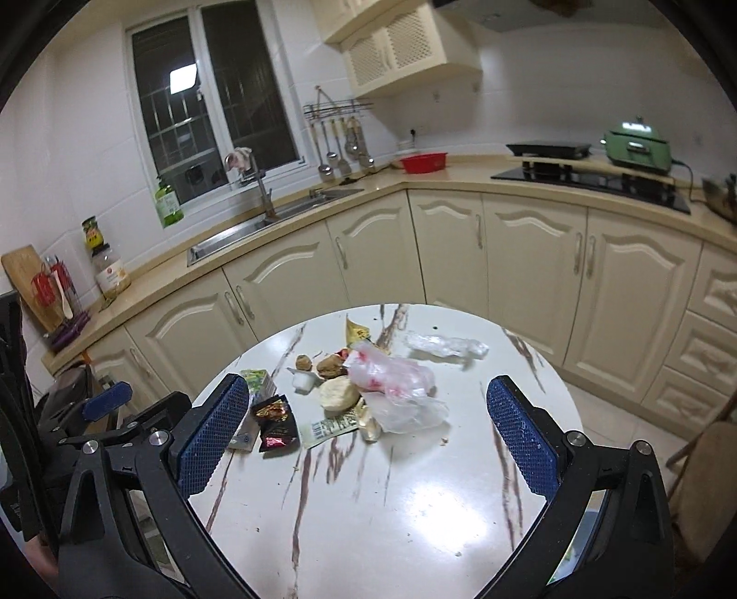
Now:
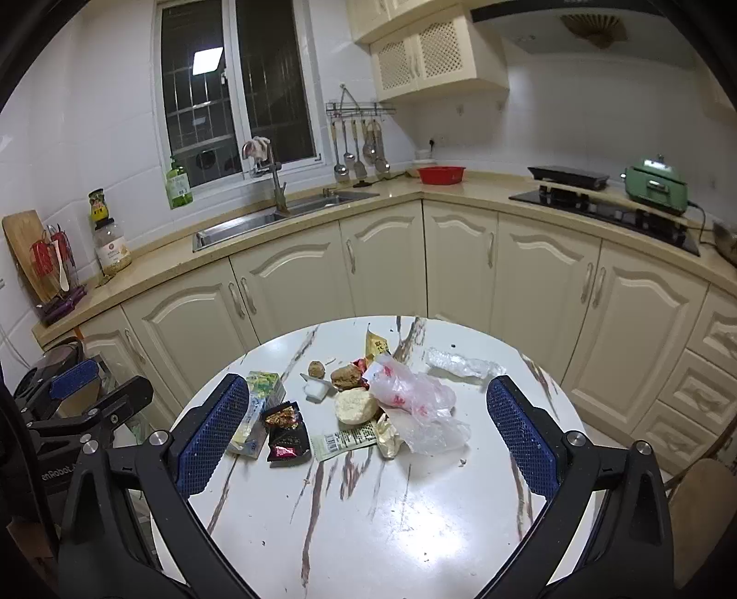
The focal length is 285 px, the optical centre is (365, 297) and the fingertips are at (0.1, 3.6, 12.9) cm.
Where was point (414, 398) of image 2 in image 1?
[387, 380]
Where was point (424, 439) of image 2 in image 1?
[398, 419]
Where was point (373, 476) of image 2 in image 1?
[357, 459]
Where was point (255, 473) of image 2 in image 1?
[250, 464]
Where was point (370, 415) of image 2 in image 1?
[351, 401]
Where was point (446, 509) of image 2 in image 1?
[429, 488]
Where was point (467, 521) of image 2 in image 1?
[450, 500]
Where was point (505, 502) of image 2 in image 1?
[489, 480]
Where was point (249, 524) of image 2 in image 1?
[244, 512]
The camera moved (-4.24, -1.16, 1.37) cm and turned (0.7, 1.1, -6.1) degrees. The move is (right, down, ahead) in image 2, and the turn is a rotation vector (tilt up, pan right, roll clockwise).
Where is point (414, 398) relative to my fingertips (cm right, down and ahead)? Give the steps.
Same point in image 1: (387, 380)
Lens distortion: small
Without the rotation = (387, 380) rotated by (-0.7, -1.1, 6.1) degrees = (372, 385)
Disparity in x = 372 − 414 = -42 px
Pixels from centre = 372 − 365 = 7 px
Depth = (focal length × move right − pixels from centre × move ahead) / disparity = (285 × (-4.24) − 7 × 1.37) / (-42) = (-1208.4 − 9.59) / (-42) = -1217.99 / (-42) = 29.0 cm
Right of the camera ≈ 5.2 cm
Down from the camera ≈ 10.9 cm
From the fingertips = (right, down, depth) − fingertips = (5.2, 10.9, 29.0) − (0.1, 3.6, 12.9) = (5.1, 7.3, 16.1) cm
Would closing now pinch that exact spot? no
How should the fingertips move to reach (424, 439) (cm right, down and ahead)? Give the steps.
Same point in image 1: (398, 419)
Lens distortion: too large to triangulate
Depth by eye ≈ 25.0 cm
Right of the camera ≈ 5.7 cm
Down from the camera ≈ 13.9 cm
From the fingertips = (right, down, depth) − fingertips = (5.7, 13.9, 25.0) − (0.1, 3.6, 12.9) = (5.6, 10.3, 12.1) cm
Would closing now pinch that exact spot? no
